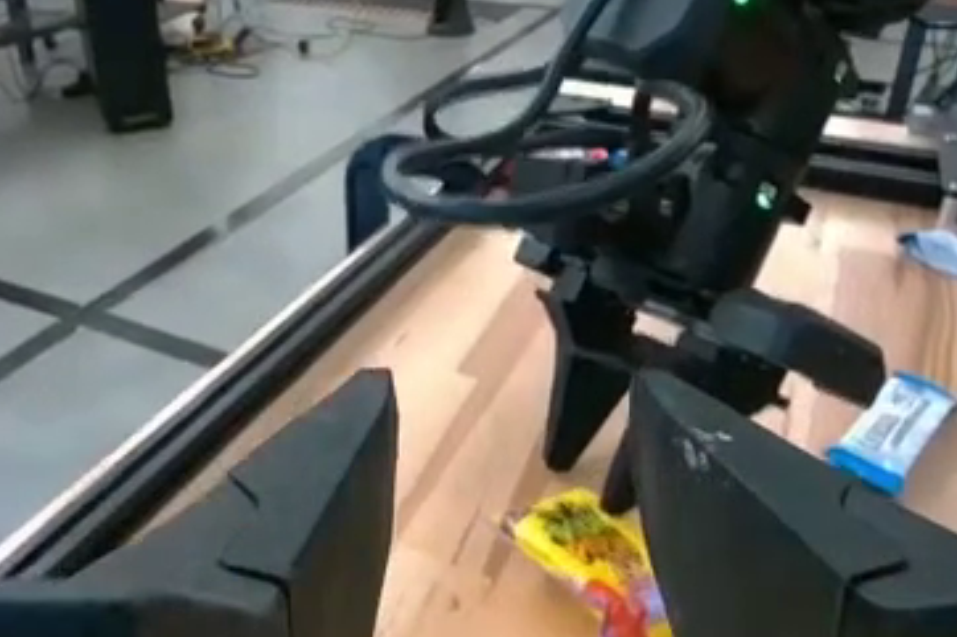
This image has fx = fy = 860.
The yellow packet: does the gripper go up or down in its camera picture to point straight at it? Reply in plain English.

Judging by the wrist camera, the tool tip reaches alignment with the yellow packet by moving down.

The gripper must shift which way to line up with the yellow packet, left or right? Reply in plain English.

Compared with the jaws, the yellow packet is off to the right.

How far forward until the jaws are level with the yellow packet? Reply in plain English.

The yellow packet lies ahead of the gripper tips, along the gripper axis, by 16.3 centimetres.

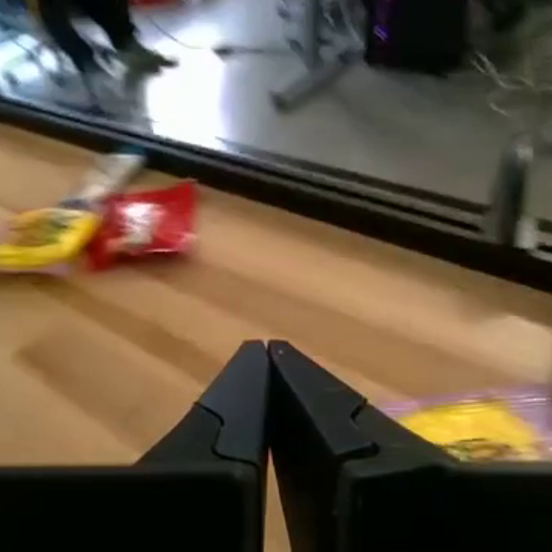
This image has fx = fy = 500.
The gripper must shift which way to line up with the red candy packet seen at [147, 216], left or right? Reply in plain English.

Compared with the jaws, the red candy packet seen at [147, 216] is off to the left.

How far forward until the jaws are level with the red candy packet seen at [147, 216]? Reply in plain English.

The red candy packet seen at [147, 216] lies ahead of the gripper tips, along the gripper axis, by 23.2 centimetres.

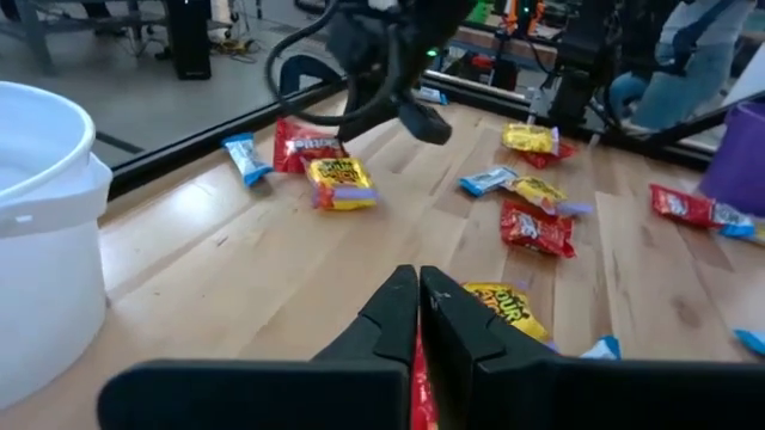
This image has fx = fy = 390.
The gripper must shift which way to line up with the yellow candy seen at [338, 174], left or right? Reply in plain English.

Compared with the jaws, the yellow candy seen at [338, 174] is off to the left.

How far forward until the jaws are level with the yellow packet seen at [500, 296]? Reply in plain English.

The yellow packet seen at [500, 296] lies ahead of the gripper tips, along the gripper axis, by 13.4 centimetres.

